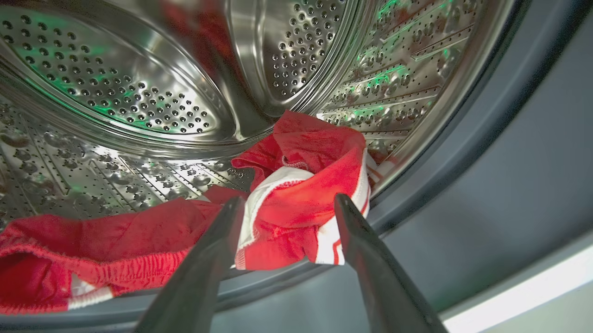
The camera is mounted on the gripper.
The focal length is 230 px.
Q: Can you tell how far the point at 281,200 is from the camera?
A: 14.0 centimetres
